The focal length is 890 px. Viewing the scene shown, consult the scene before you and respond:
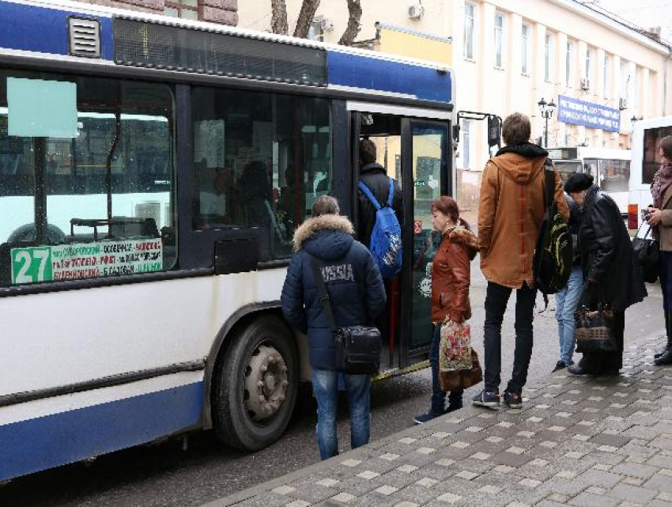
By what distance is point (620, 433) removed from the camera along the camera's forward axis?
17.9 feet

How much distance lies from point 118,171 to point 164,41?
88cm

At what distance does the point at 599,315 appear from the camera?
6.76m

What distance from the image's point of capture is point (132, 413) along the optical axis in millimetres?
5102

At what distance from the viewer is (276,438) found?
6.03 m

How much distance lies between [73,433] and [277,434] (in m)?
1.63

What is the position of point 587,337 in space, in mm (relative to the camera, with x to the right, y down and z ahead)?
(1920, 641, 6812)

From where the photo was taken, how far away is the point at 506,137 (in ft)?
20.1

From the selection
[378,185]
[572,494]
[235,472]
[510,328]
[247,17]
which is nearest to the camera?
[572,494]

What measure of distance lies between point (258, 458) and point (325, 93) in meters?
2.61

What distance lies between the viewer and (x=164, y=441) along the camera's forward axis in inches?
244

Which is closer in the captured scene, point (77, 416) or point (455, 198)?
point (77, 416)

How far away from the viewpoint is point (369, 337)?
4875 millimetres

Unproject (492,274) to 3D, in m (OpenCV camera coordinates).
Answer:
(1.06, 0.14, 6.00)

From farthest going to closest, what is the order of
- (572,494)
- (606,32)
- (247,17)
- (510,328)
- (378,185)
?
(606,32) > (247,17) > (510,328) > (378,185) > (572,494)

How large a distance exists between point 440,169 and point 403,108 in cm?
79

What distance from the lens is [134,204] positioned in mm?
5137

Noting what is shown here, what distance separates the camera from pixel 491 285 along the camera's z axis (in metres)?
6.09

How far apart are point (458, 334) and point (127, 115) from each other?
2.58 metres

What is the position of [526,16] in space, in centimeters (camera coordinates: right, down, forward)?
(798, -991, 3722)

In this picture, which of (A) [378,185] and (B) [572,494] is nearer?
(B) [572,494]

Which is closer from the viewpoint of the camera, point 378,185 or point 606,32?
point 378,185

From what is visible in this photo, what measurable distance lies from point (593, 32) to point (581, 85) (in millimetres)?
3084
